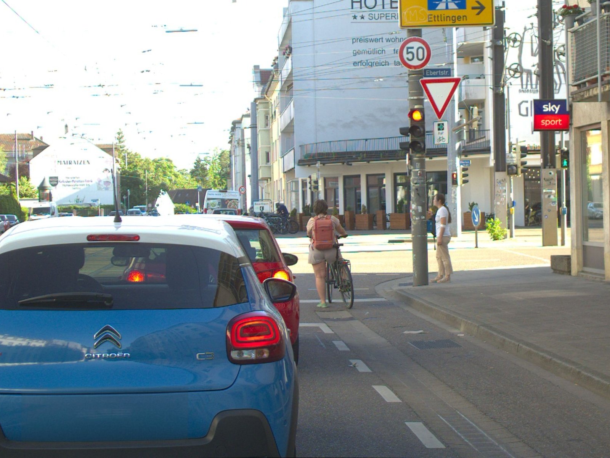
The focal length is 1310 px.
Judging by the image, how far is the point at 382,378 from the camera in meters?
12.0

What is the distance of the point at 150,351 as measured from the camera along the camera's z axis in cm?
561

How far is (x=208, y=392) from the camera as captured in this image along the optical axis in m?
5.62

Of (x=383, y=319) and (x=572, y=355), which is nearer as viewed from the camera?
(x=572, y=355)

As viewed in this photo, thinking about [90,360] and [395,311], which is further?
[395,311]

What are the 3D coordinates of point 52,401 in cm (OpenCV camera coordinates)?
(-107, 73, 555)

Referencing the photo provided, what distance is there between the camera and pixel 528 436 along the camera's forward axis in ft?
29.0

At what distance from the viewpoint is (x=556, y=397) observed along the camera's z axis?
412 inches

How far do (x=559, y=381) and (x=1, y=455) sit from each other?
22.3 ft

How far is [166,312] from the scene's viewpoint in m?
5.63

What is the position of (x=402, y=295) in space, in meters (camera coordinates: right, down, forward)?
(1.66, 1.13, 22.33)

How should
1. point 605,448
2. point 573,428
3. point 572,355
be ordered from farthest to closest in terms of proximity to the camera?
point 572,355 → point 573,428 → point 605,448

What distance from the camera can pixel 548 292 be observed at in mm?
19709

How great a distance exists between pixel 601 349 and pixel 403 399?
2781 mm

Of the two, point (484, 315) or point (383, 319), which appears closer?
point (484, 315)

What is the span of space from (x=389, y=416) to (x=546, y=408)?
1.21m

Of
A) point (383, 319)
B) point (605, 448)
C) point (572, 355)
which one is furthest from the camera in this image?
point (383, 319)

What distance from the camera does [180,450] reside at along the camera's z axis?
5544mm

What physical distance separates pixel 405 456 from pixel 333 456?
1.48 feet

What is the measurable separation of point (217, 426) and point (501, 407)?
487 cm

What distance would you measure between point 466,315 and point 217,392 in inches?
450

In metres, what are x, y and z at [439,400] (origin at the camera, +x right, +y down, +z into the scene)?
(1.11, 1.40, 10.74)

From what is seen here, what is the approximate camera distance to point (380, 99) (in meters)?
74.1
